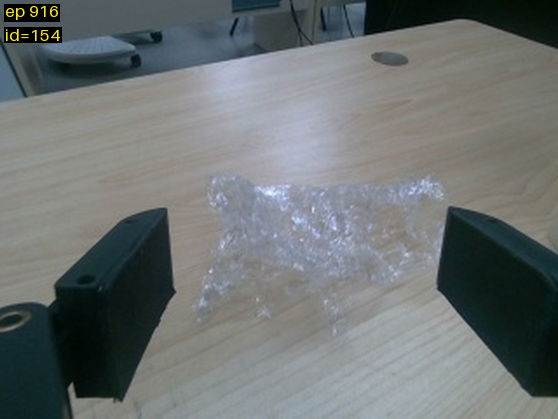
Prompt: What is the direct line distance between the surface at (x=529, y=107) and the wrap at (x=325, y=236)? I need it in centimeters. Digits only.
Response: 31.9

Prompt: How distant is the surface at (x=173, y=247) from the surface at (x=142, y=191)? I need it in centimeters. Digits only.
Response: 6.7

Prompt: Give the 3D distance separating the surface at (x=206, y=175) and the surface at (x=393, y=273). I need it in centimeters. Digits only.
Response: 16.3

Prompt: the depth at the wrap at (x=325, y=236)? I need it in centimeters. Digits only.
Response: 26.4

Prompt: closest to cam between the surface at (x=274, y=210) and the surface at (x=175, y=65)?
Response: surface at (x=274, y=210)

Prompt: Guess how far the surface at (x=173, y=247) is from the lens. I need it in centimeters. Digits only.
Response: 25.2

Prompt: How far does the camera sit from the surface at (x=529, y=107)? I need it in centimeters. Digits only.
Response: 42.2

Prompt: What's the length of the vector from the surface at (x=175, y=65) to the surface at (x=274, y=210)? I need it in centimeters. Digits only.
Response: 192.3

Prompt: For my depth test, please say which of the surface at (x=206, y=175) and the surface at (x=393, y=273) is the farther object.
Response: surface at (x=206, y=175)

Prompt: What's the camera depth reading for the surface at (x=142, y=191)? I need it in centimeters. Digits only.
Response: 29.2

